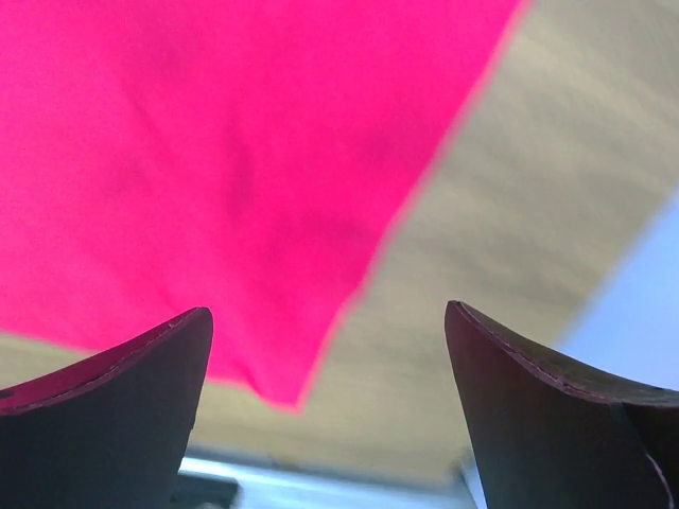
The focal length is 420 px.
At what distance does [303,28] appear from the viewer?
7.12 inches

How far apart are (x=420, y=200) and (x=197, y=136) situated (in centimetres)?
11.8

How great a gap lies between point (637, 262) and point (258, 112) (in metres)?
0.26

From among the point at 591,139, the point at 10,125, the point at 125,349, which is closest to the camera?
the point at 125,349

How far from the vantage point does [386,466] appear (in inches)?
13.15

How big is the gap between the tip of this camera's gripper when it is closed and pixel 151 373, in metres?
0.06

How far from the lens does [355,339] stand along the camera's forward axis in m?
0.27

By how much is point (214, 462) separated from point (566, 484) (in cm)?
28.8

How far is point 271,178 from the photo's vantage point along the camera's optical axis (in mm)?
210

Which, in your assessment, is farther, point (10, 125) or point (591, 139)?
point (591, 139)

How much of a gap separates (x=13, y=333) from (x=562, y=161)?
318 mm

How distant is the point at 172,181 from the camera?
0.20m

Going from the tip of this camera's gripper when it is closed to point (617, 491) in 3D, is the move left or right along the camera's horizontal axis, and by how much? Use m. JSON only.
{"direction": "right", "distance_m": 0.046}

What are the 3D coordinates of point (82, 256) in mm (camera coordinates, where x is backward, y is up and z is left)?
(-213, 1, 133)

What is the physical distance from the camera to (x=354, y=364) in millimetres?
277

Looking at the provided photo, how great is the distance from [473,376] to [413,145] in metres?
0.13

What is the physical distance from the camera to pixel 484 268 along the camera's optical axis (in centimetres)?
25.6

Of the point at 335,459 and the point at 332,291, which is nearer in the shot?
the point at 332,291

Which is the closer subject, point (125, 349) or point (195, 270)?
point (125, 349)

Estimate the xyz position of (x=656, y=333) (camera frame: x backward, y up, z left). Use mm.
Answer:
(-290, -53, -220)

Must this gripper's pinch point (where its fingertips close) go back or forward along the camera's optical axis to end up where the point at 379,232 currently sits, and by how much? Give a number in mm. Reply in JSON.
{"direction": "forward", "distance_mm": 84}

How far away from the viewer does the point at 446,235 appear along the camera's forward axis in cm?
24.1

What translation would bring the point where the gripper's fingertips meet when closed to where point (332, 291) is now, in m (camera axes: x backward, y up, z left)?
(-0.098, 0.000, 0.000)

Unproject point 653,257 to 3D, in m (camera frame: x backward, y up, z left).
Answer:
(-0.272, 0.000, -0.204)

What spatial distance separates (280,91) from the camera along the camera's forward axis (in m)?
0.19

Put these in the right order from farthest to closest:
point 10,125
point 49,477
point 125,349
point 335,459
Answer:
1. point 335,459
2. point 10,125
3. point 125,349
4. point 49,477

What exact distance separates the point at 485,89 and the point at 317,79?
83 mm
